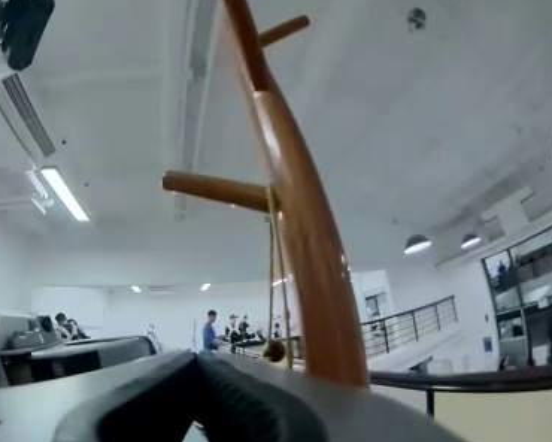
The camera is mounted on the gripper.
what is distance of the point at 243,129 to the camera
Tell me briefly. Approximately 283 centimeters.
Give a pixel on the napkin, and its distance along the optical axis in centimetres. I can't tell, because I don't see any napkin.
